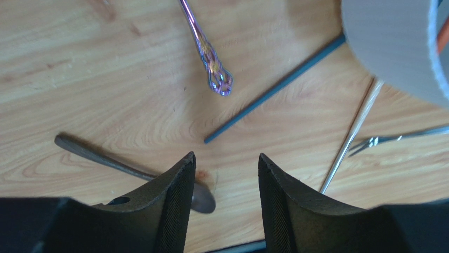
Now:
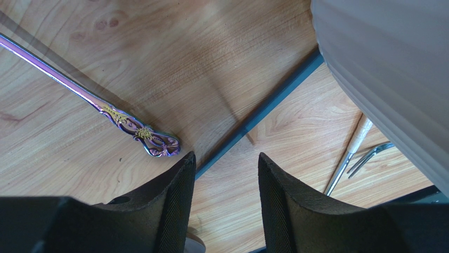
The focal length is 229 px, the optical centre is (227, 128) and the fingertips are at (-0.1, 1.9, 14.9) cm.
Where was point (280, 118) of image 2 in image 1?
[304, 88]
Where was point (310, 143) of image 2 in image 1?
[322, 119]
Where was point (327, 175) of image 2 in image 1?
[330, 158]
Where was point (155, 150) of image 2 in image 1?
[215, 86]
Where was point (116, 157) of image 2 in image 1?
[183, 86]
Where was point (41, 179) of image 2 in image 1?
[123, 88]
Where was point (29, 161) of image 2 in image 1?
[124, 70]
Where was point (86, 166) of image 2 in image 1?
[159, 87]
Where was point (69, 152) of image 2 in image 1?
[155, 71]
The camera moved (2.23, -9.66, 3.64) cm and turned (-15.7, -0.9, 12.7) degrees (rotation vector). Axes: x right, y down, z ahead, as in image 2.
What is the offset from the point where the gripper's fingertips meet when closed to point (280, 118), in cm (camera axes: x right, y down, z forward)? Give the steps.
Match in image 1: (304, 88)
Lens distortion: small
Corrected for the turn = (304, 88) rotated by (15.7, 0.9, -12.7) degrees = (297, -1)
Parallax in y = -1 - 118 = -119 px
Pixels from centre = -1 - 128 = -129 px
Depth = (focal length * move down - pixels from centre * move ahead) / parallax = (229 * (-9.66) - (-129) * 3.64) / (-119) = (-2212.14 - (-469.56)) / (-119) = -1742.58 / (-119) = 14.6 cm
Right of the camera = (x - centre x) * depth / focal length = (280 - 227) * 14.6 / 229 = 3.4 cm
Down from the camera = (y - centre y) * depth / focal length = (118 - 128) * 14.6 / 229 = -0.6 cm
From the fingertips = (right, down, depth) - fingertips = (3.4, -0.6, 14.6) - (-0.1, 1.9, 14.9) = (3.5, -2.5, -0.3) cm
Is that point where the fingertips would close? no
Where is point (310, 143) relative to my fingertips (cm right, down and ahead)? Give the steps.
Match in image 1: (322, 119)
Lens distortion: small
Corrected for the turn = (322, 119) rotated by (15.7, 0.9, -12.7) degrees = (321, 31)
Parallax in y = 31 - 143 = -112 px
Pixels from centre = 31 - 128 = -97 px
Depth = (focal length * move down - pixels from centre * move ahead) / parallax = (229 * (-9.66) - (-97) * 3.64) / (-112) = (-2212.14 - (-353.08)) / (-112) = -1859.06 / (-112) = 16.6 cm
Right of the camera = (x - centre x) * depth / focal length = (310 - 227) * 16.6 / 229 = 6.0 cm
Down from the camera = (y - centre y) * depth / focal length = (143 - 128) * 16.6 / 229 = 1.1 cm
From the fingertips = (right, down, depth) - fingertips = (6.0, 1.1, 16.6) - (-0.1, 1.9, 14.9) = (6.1, -0.8, 1.7) cm
Is that point where the fingertips would close? no
